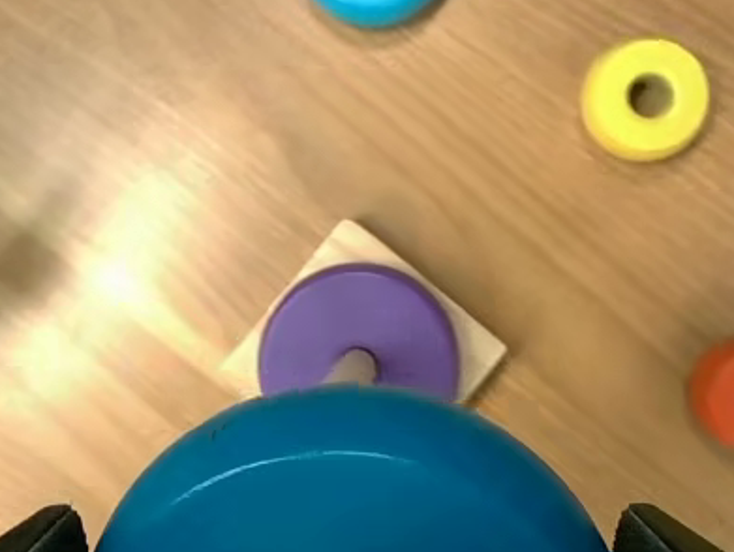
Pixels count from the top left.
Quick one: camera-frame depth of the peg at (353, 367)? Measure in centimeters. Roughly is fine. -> 25 cm
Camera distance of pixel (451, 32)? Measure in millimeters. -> 307 mm
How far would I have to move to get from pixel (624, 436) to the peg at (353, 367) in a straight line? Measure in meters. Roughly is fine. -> 0.13 m
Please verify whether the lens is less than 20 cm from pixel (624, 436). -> No
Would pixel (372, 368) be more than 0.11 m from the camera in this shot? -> Yes
